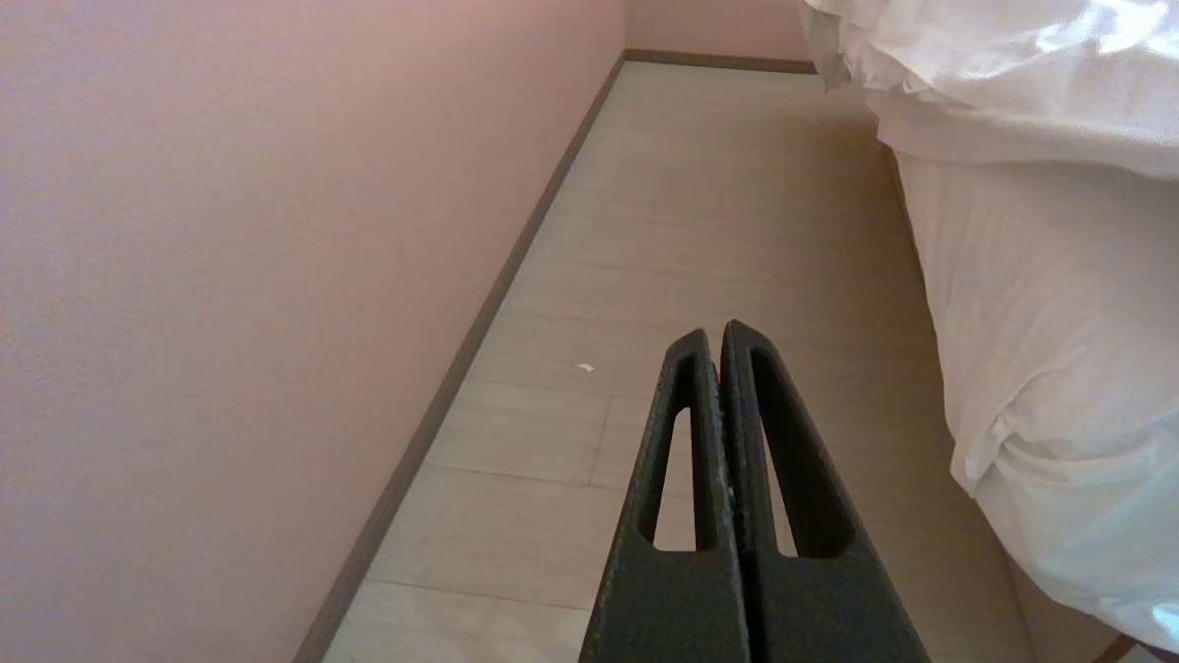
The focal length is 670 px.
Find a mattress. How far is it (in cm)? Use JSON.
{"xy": [1092, 263], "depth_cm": 48.6}
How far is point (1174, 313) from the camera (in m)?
0.433
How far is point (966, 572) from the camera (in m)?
0.909
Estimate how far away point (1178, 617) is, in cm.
50.8
